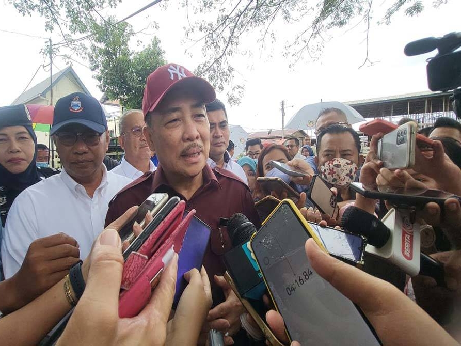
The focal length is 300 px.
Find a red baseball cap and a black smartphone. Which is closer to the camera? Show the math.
Red baseball cap: at (169, 82), depth ~ 81.4 cm
Black smartphone: at (151, 226), depth ~ 46.8 cm
Compare the depths: 46.8 < 81.4
Closer to the camera: black smartphone
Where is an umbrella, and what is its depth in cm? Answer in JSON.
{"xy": [315, 109], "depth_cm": 356.4}
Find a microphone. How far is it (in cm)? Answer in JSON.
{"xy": [394, 241], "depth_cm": 54.9}
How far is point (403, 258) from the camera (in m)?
0.537
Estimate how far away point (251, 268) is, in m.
0.508
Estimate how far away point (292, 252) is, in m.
0.441
